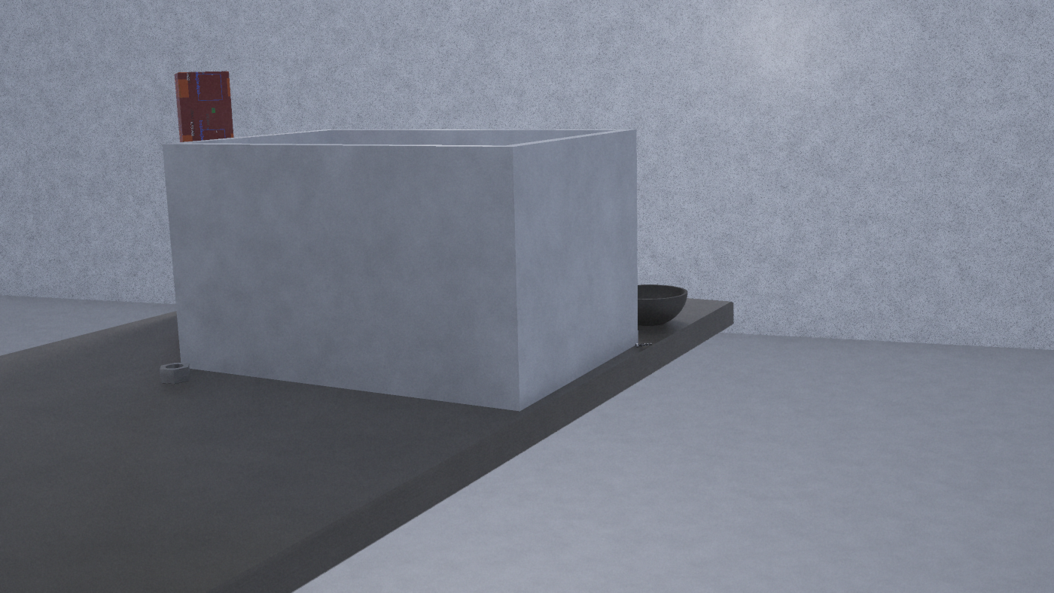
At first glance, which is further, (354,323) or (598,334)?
(598,334)

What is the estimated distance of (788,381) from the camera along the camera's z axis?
364.1cm

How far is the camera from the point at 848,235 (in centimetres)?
410.9

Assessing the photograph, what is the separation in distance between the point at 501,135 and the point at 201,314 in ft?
1.164

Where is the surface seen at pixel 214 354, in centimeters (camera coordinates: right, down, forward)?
(-30.3, 5.7, 110.5)

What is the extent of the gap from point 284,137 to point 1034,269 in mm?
3367

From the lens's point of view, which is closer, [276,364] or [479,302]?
[479,302]

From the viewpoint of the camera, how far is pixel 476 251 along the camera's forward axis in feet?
3.099

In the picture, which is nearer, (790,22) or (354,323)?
(354,323)

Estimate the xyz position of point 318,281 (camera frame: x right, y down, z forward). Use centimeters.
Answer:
(-18.8, -1.4, 102.8)

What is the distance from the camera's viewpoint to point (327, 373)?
1043 mm

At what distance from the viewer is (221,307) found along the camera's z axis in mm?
1089

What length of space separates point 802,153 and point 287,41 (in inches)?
84.52

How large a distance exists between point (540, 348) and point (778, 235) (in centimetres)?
335.1

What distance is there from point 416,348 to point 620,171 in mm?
277

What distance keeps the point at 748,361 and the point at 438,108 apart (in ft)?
5.299

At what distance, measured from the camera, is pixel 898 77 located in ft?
12.963

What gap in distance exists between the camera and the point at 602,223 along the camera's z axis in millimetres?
1079

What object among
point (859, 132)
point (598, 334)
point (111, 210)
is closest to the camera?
point (598, 334)

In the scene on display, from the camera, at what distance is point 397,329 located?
39.24 inches

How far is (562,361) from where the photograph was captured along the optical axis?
3.350 ft

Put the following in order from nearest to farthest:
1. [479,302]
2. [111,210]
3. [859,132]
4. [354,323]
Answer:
[479,302]
[354,323]
[859,132]
[111,210]

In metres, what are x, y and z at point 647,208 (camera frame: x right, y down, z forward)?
(0.457, -0.337, 4.340)
